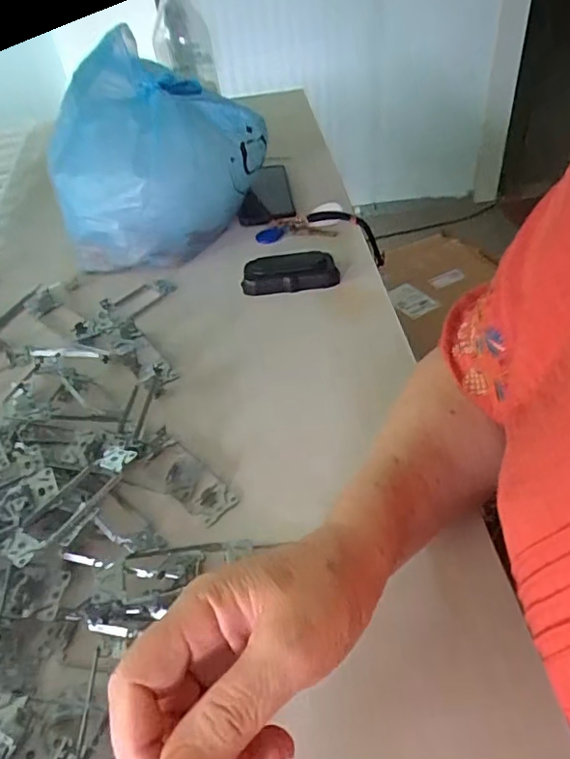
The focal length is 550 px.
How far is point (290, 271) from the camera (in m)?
0.623
